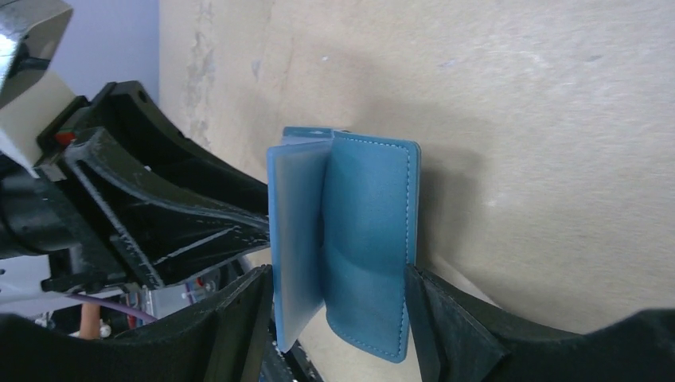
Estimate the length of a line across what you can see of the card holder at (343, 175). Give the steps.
Physical size ≈ 5.9 cm
Edge pixels: (271, 241), (414, 247)
Apparent size = √((414 − 271)² + (247 − 241)²) = 143 px
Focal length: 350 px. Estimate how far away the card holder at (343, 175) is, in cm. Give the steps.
Depth = focal length × physical size / apparent size = 350 × 5.9 / 143 = 14.4 cm
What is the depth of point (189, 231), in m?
0.202
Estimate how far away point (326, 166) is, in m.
0.163
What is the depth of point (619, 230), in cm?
10.8
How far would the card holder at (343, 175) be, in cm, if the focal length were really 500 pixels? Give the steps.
Depth = focal length × physical size / apparent size = 500 × 5.9 / 143 = 20.6 cm
